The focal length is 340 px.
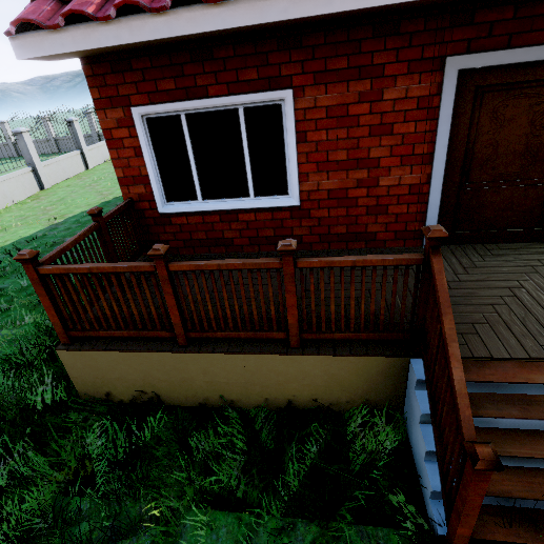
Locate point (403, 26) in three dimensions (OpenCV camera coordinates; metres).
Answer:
(1.35, -2.52, 3.34)

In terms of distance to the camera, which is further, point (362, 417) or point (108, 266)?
point (362, 417)

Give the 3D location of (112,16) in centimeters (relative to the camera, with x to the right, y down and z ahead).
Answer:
(-152, -242, 300)

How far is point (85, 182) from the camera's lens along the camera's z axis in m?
13.3

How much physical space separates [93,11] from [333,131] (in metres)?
2.73

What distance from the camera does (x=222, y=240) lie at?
4.89m

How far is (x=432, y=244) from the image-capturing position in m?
2.47

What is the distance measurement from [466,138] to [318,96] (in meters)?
1.78

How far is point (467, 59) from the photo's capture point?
3.40 meters

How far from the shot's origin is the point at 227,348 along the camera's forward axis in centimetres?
328

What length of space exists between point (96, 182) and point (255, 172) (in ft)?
37.2

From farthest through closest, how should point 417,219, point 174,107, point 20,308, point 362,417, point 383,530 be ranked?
point 20,308 > point 417,219 > point 174,107 > point 362,417 > point 383,530

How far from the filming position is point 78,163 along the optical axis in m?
15.0

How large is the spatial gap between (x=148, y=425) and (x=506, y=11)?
18.3 ft

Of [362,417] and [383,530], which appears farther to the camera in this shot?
[362,417]

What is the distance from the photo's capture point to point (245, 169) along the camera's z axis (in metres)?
4.32

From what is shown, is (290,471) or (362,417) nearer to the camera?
(290,471)

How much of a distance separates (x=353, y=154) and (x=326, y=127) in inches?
17.9

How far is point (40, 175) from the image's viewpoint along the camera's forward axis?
1274cm

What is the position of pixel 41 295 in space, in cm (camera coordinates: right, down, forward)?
(-223, 22, 321)

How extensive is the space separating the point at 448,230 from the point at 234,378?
3316 mm

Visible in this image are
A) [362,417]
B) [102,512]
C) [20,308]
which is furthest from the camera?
[20,308]

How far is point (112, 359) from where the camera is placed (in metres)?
3.49
